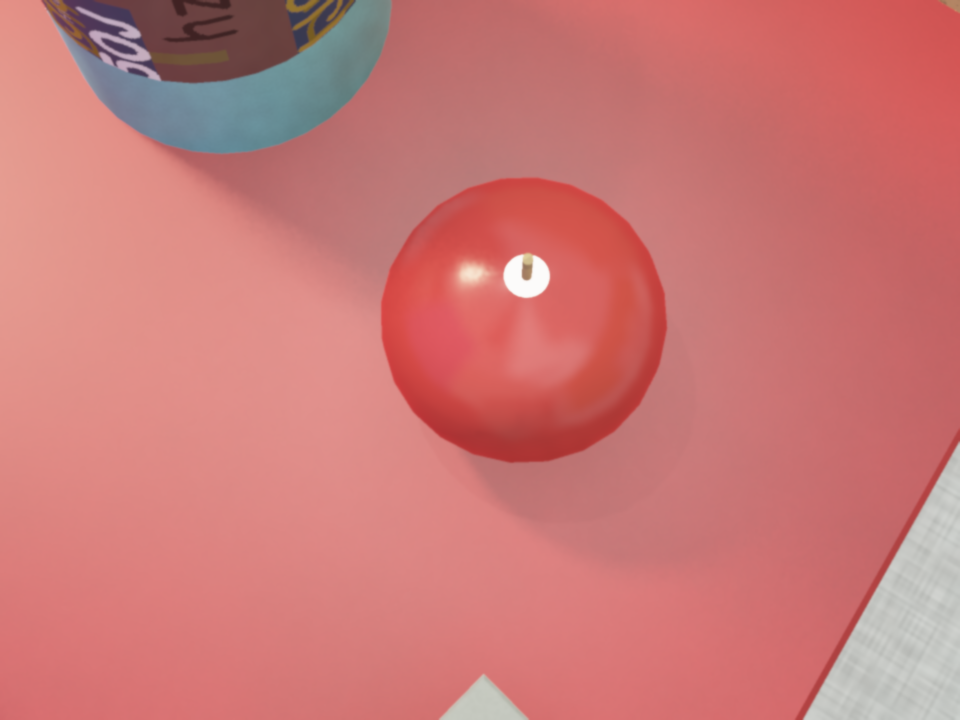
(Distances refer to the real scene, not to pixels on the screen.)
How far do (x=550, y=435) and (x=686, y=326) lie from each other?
0.069 meters

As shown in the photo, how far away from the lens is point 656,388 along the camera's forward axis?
0.374m

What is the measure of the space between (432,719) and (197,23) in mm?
169

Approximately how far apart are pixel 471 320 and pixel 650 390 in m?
0.074

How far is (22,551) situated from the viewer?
14.29 inches

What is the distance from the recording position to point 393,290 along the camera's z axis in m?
0.334

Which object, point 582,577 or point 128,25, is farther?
point 582,577

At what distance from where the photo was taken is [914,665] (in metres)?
1.173

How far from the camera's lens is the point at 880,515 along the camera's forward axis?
365 millimetres

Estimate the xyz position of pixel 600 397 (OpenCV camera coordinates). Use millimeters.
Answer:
(26, 8, 324)

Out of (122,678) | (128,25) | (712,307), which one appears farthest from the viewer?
(712,307)

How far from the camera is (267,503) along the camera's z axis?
1.201 ft

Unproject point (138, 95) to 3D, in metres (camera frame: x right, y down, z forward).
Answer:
(-0.084, -0.065, 0.368)

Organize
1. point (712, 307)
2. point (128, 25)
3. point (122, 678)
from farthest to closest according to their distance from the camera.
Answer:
1. point (712, 307)
2. point (122, 678)
3. point (128, 25)

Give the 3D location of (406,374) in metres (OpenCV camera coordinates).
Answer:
(-0.016, 0.003, 0.332)

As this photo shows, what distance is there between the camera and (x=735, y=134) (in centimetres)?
39.4

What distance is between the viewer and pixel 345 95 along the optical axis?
0.393m

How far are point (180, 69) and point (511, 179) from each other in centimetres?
8.2

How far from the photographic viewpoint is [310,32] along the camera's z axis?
13.85 inches

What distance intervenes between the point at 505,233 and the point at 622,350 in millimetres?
36

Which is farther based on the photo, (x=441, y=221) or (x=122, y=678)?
(x=122, y=678)

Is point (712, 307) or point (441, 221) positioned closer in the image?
point (441, 221)
